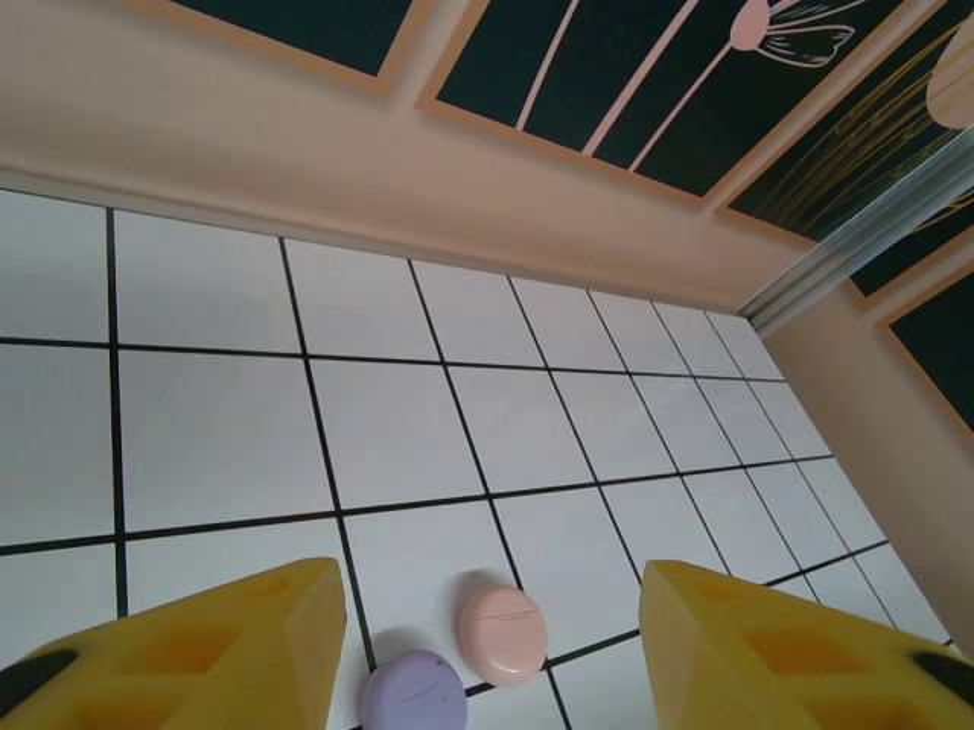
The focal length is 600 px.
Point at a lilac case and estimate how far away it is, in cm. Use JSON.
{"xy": [414, 697], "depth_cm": 26.2}
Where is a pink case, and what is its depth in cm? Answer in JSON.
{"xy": [502, 633], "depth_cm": 30.5}
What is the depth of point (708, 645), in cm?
6.6
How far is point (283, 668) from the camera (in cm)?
7.0
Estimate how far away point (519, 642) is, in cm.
30.7
